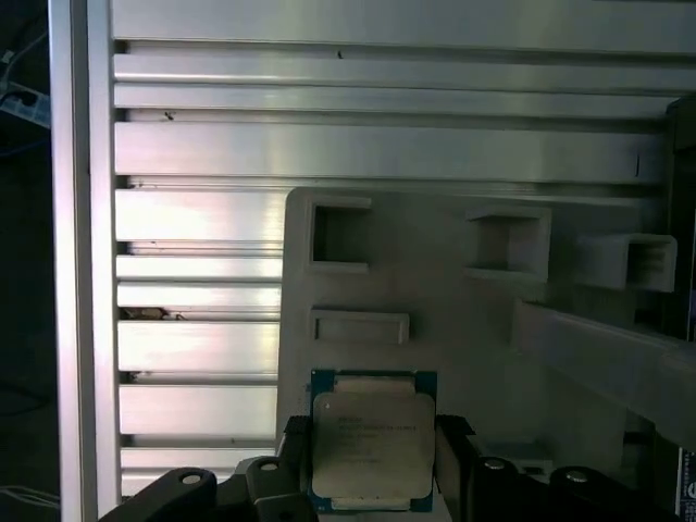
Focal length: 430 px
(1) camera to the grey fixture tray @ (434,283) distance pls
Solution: 26 cm.
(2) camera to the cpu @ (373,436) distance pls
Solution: 15 cm.
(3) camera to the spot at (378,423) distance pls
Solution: 15 cm.
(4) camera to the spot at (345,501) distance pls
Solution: 15 cm.
